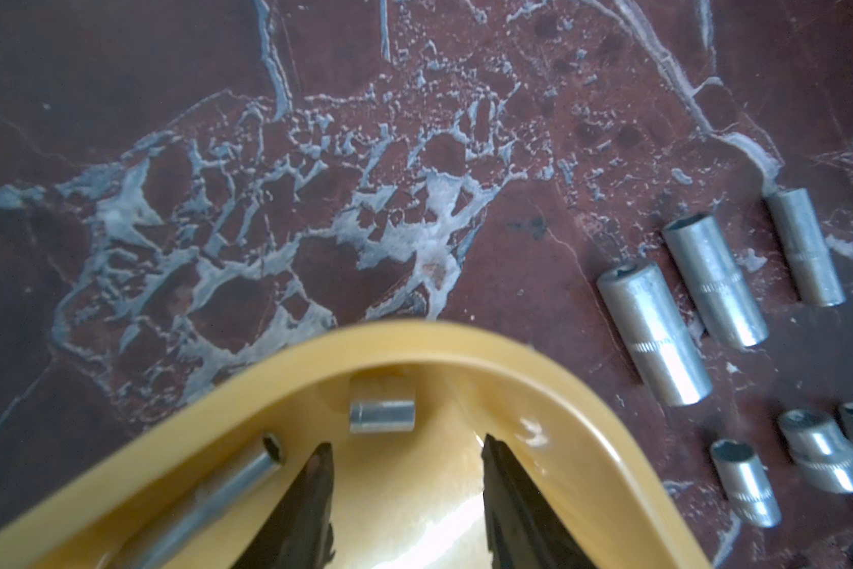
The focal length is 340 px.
### Please indicate whether the marble @ [236, 155] is to the right or left of the gripper jaws in the image.
[A] left
[B] right
A

### Keeping the gripper still, would the small short socket @ [739, 465] need to go left to be in line with it?
[A] No
[B] Yes
B

### Is 10 cm forward too far, in the sense that the gripper's fingertips would go past the marble @ [236, 155]?
[A] Yes
[B] No
A

